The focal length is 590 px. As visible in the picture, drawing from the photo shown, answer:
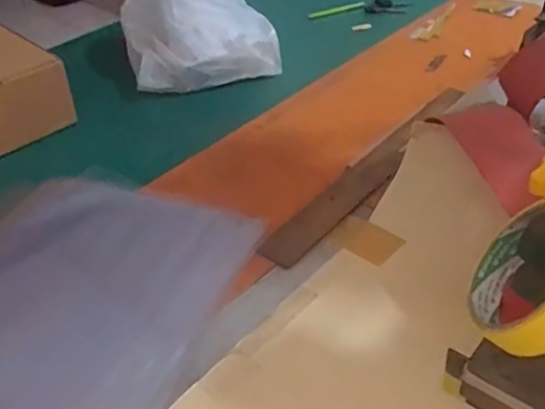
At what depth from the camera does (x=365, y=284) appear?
59.0cm

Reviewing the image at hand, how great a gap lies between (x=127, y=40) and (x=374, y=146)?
49.7cm

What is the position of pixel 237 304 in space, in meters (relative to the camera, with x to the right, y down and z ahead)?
(-0.034, 0.098, 0.583)

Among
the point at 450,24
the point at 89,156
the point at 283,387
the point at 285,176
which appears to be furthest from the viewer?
the point at 450,24

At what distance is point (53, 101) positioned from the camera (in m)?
0.906

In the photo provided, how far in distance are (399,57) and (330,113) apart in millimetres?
221

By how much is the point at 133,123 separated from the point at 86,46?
24.8cm

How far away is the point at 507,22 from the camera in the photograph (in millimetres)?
1099

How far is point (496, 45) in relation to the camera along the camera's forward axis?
1.028 meters

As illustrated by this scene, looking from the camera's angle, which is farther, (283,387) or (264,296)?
(264,296)

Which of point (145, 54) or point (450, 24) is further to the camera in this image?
point (450, 24)

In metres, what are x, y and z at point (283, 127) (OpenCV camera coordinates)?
(0.015, -0.108, 0.826)

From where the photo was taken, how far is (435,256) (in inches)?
23.17

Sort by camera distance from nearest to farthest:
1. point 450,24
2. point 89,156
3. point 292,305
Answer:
point 292,305
point 89,156
point 450,24

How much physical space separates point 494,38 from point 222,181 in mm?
626

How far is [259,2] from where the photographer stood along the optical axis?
1.323m

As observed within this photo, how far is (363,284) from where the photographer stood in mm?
590

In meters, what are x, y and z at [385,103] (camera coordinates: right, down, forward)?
(0.170, -0.152, 0.884)

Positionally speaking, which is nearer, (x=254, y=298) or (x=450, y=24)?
(x=254, y=298)

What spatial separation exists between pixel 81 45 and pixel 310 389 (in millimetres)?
815

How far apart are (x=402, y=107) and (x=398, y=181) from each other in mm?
254

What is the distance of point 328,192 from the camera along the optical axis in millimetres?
716

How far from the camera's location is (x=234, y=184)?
2.359 feet
